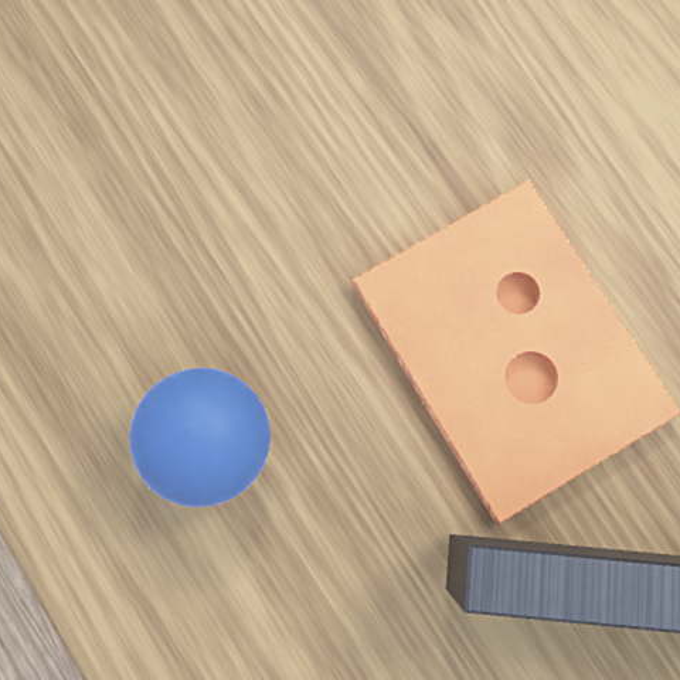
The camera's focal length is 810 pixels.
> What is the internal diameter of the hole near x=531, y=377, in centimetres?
1.6 centimetres.
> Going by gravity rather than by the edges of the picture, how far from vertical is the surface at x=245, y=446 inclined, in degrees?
39°.
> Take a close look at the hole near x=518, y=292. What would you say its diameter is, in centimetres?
1.4 centimetres.
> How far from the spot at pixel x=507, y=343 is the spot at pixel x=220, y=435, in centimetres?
9.3 centimetres.
